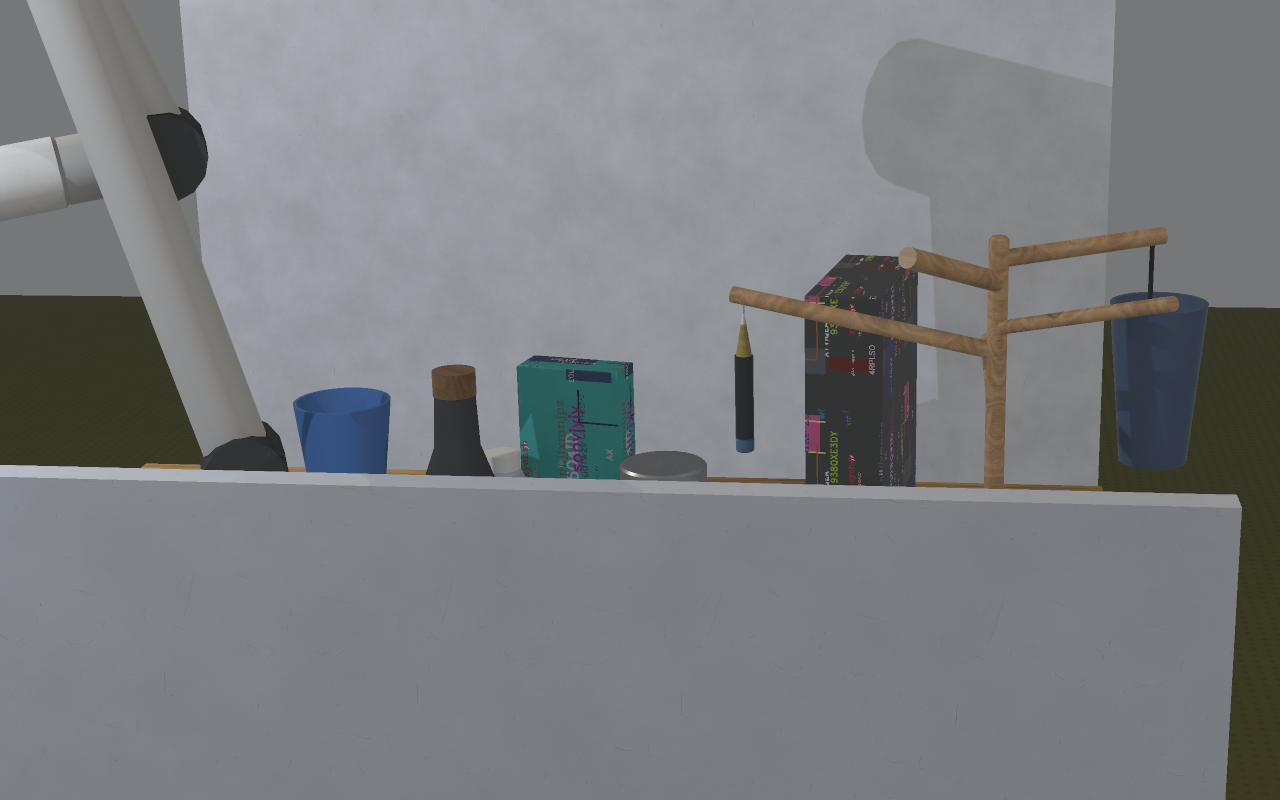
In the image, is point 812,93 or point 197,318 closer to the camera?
point 197,318

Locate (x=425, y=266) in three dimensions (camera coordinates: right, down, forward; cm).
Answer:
(-22.2, -13.8, 210.6)

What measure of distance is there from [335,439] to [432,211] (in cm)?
42.1

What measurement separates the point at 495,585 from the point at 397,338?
1106mm

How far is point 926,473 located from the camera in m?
2.083

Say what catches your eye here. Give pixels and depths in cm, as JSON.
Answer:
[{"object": "box", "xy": [861, 379], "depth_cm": 164.5}]

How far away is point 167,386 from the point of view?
542.7 cm

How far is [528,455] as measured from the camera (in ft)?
5.580

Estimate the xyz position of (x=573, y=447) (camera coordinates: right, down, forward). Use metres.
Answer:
(-0.055, 0.039, 1.684)

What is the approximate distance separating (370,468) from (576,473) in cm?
19.3

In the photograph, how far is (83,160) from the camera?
1.408m

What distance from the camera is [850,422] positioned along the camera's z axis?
5.439 feet

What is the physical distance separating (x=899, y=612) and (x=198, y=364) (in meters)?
0.619

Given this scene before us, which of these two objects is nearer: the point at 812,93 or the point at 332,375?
the point at 812,93

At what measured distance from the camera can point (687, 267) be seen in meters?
2.063

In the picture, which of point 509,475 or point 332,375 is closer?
point 509,475

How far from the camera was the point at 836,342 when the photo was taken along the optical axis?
1.643m

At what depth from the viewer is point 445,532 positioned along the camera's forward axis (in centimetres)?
104.9
